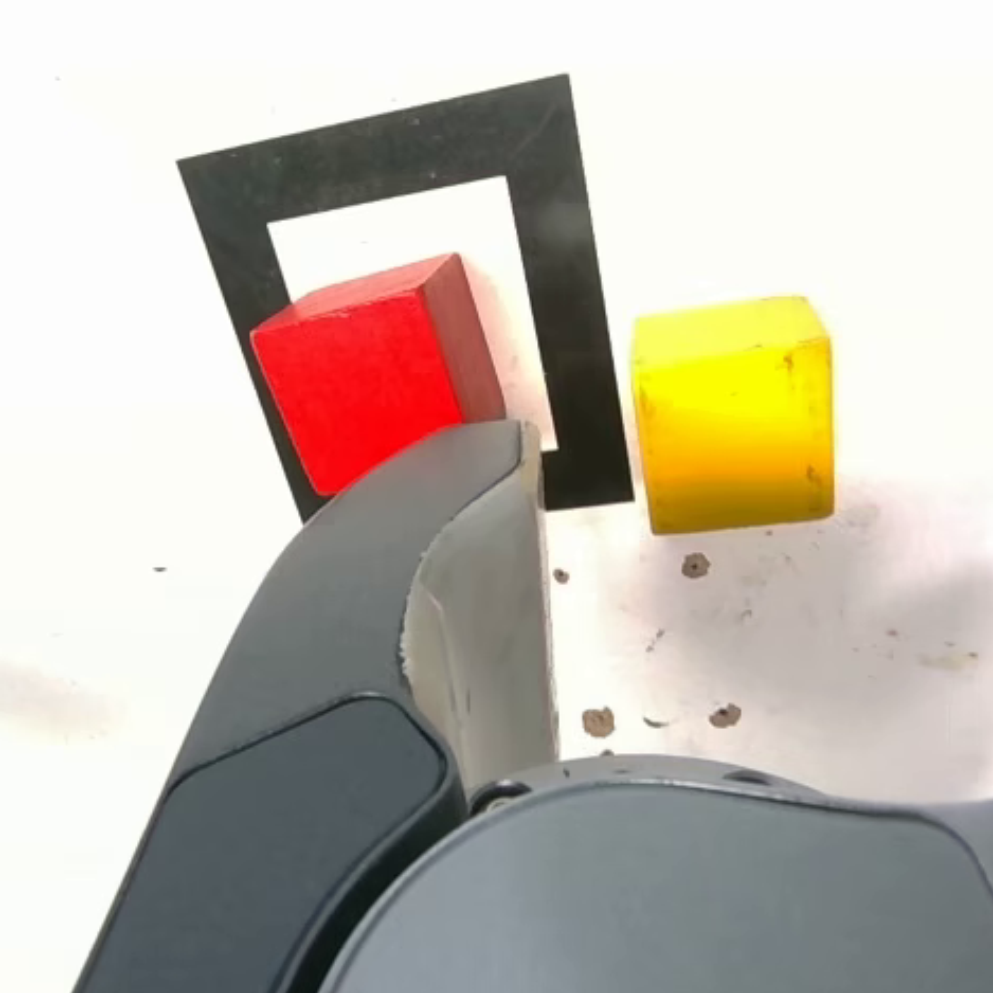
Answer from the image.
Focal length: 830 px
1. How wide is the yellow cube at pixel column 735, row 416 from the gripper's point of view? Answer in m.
0.039
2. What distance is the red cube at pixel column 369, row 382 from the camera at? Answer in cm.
17.7
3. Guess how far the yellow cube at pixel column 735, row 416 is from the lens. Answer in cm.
16.9
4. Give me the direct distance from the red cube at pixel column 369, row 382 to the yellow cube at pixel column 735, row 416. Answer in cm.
7.7
